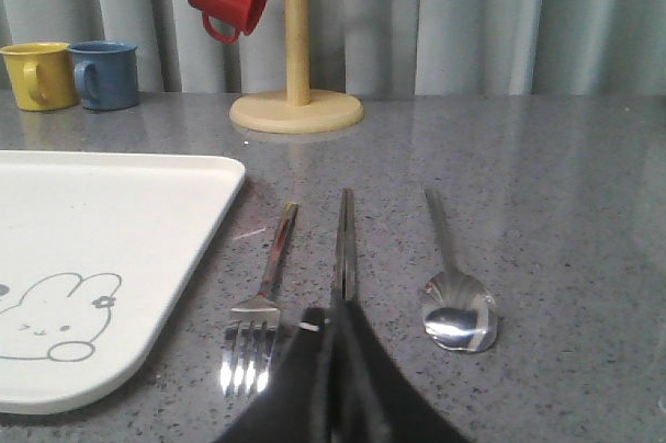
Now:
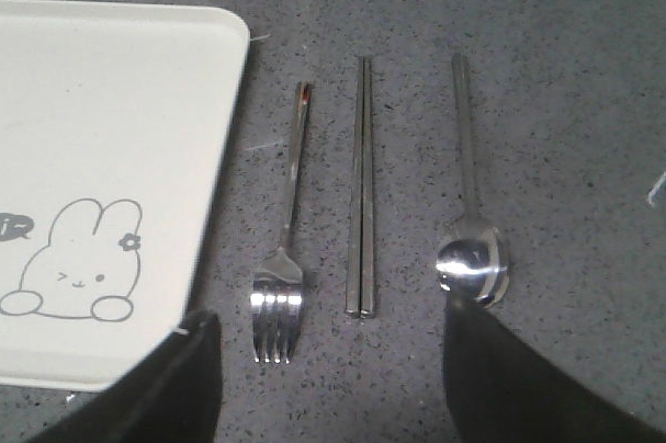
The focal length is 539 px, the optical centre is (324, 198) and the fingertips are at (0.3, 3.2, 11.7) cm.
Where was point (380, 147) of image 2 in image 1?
[361, 241]
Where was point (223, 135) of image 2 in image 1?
[212, 224]
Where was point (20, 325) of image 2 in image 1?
out of view
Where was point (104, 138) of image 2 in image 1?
[98, 235]
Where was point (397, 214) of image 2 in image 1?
[380, 284]
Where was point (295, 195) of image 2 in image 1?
[278, 270]
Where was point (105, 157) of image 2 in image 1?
[95, 246]
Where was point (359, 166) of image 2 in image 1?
[341, 248]
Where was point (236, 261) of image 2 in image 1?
[212, 318]
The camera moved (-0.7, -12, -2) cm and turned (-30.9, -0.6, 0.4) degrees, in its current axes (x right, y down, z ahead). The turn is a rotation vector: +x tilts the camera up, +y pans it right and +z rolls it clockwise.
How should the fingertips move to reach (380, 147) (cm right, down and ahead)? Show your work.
Match in image 1: (361, 241)
Lens distortion: small
With the camera's turn undone = (361, 241) rotated by (30.9, 0.6, -0.4) degrees = (371, -69)
Shift in y = -69 − 147 = -216 px
Pixels from centre = -69 − 198 = -267 px
Depth = (focal length × move down − pixels from centre × move ahead) / shift = (539 × (-12) − (-267) × (-2)) / (-216) = (-6468 − 534) / (-216) = -7002 / (-216) = 32.4 cm
Right of the camera = (x − centre x) × depth / focal length = (380 − 324) × 32.4 / 539 = 3.4 cm
Down from the camera = (y − centre y) × depth / focal length = (147 − 198) × 32.4 / 539 = -3.1 cm
From the fingertips = (right, down, depth) − fingertips = (3.4, -3.1, 32.4) − (0.3, 3.2, 11.7) = (3.1, -6.3, 20.7) cm
If I closed now, would that point be between the fingertips? no
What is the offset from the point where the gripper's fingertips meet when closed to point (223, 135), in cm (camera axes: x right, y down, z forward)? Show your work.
Match in image 1: (212, 224)
Lens distortion: small
With the camera's turn undone = (212, 224) rotated by (30.9, 0.6, -0.4) degrees = (203, -89)
Shift in y = -89 − 135 = -224 px
Pixels from centre = -89 − 198 = -287 px
Depth = (focal length × move down − pixels from centre × move ahead) / shift = (539 × (-12) − (-287) × (-2)) / (-224) = (-6468 − 574) / (-224) = -7042 / (-224) = 31.4 cm
Right of the camera = (x − centre x) × depth / focal length = (223 − 324) × 31.4 / 539 = -5.9 cm
Down from the camera = (y − centre y) × depth / focal length = (135 − 198) × 31.4 / 539 = -3.7 cm
From the fingertips = (right, down, depth) − fingertips = (-5.9, -3.7, 31.4) − (0.3, 3.2, 11.7) = (-6.2, -6.9, 19.7) cm
If I closed now, would that point be between the fingertips? no
